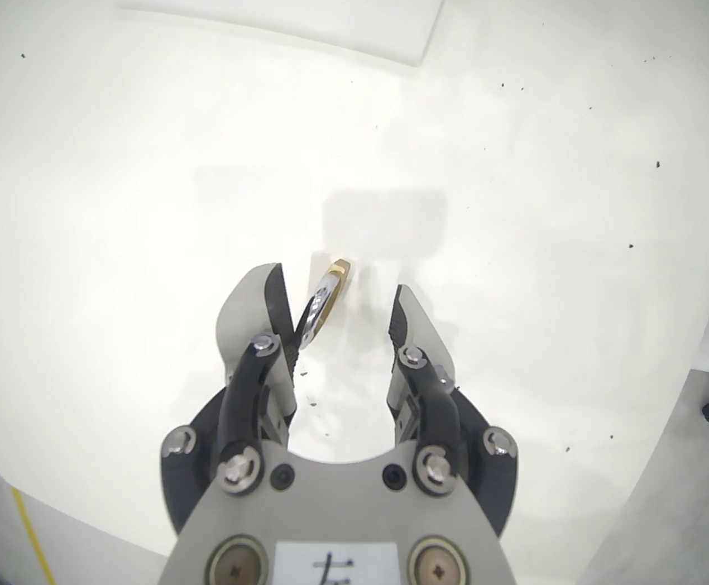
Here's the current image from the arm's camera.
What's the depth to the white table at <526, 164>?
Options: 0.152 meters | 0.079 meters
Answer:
0.152 meters
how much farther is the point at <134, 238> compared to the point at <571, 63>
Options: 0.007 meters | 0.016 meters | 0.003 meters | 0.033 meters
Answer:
0.033 meters
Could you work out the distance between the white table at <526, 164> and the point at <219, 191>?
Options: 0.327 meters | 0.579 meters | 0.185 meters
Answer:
0.185 meters
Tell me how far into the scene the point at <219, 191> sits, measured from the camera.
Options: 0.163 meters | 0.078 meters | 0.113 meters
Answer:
0.163 meters
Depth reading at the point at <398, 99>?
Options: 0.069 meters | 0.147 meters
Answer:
0.147 meters
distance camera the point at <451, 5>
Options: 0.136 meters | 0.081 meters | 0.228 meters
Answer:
0.136 meters
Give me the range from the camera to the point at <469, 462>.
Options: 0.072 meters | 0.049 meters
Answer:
0.072 meters
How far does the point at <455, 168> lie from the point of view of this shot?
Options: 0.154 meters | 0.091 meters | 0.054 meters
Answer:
0.154 meters
